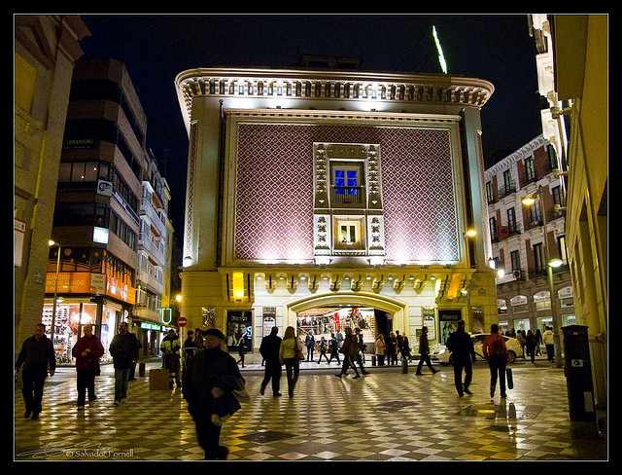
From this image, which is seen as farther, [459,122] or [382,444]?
[459,122]

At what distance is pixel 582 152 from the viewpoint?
351 inches

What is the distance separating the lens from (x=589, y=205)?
856 cm

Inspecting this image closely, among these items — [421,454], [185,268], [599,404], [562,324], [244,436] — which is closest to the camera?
[421,454]

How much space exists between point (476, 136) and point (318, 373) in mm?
13798

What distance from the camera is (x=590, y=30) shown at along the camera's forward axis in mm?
7016

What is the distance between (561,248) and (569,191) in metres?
21.1

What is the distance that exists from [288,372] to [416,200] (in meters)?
14.0

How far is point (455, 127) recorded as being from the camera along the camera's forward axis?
25.2 meters

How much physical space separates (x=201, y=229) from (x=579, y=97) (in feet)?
56.4

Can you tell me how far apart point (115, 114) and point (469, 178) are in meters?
22.4

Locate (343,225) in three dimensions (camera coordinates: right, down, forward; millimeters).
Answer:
(1484, -554, 23719)

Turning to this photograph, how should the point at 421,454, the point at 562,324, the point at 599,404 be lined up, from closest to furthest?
the point at 421,454, the point at 599,404, the point at 562,324

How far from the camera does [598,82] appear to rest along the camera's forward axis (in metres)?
6.59

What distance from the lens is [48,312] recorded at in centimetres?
3042

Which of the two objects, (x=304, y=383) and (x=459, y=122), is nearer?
(x=304, y=383)

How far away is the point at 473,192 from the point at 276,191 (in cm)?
929

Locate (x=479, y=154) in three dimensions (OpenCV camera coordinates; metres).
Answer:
(8.19, -4.03, 25.27)

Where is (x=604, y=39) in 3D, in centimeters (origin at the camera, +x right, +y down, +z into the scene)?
(332, -224, 588)

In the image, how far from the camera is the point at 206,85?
79.9 feet

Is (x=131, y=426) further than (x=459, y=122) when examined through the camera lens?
No

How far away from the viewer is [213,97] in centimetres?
2445

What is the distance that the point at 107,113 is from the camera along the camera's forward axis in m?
32.9
